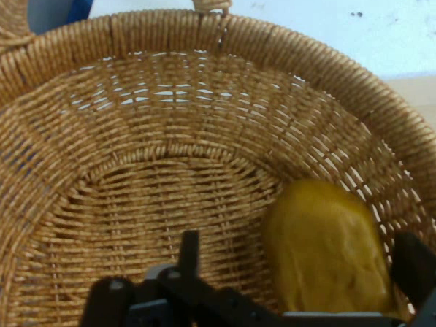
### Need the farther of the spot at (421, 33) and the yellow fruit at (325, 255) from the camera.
The spot at (421, 33).

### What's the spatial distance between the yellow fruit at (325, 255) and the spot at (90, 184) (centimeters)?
14.1 centimeters.

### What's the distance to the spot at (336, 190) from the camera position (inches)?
8.0 inches.

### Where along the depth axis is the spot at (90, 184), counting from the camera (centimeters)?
25.7 centimeters.

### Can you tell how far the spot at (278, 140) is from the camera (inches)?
9.7 inches.

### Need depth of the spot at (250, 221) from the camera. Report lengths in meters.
0.250 meters.

